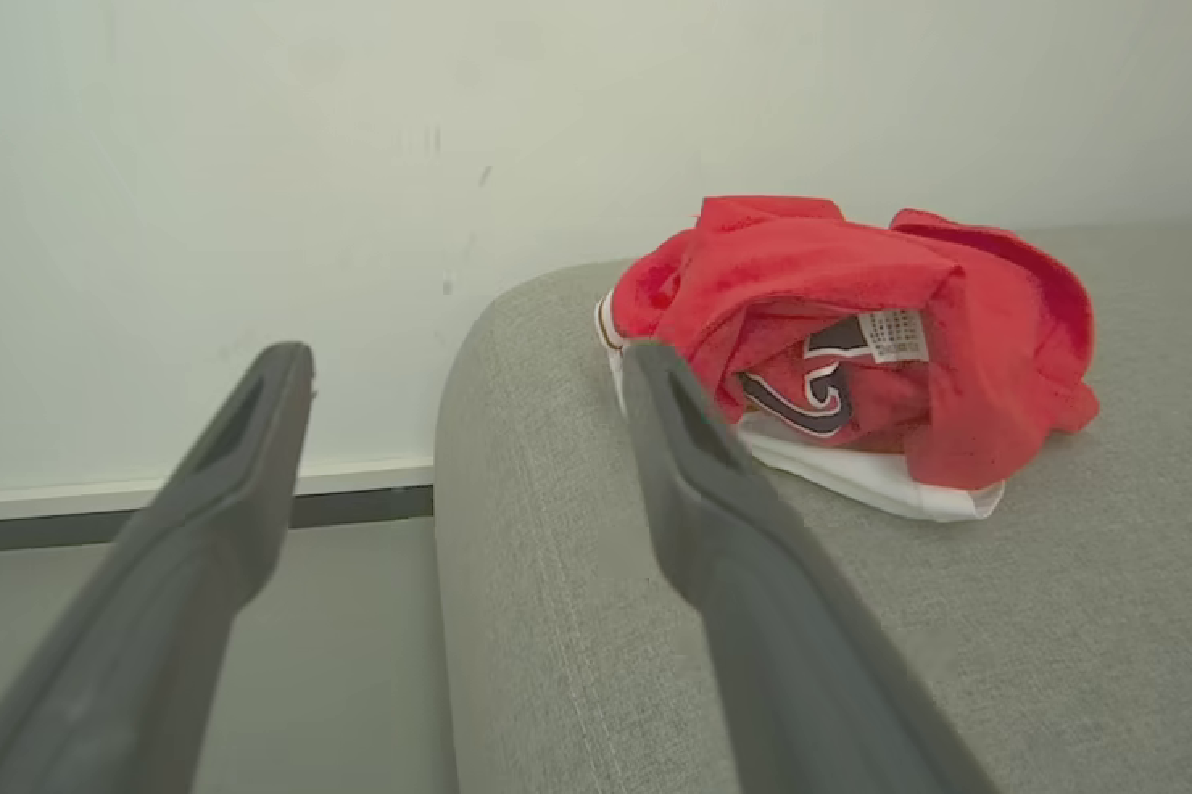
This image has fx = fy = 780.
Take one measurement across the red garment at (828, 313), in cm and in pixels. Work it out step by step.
Real span ≈ 19.0 cm
Opposite edges: (648, 255), (1096, 400)
Apparent span = √((1096 - 648)² + (400 - 255)²) = 471 px
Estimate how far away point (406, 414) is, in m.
0.724
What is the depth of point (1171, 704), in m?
0.219
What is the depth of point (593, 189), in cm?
63.9
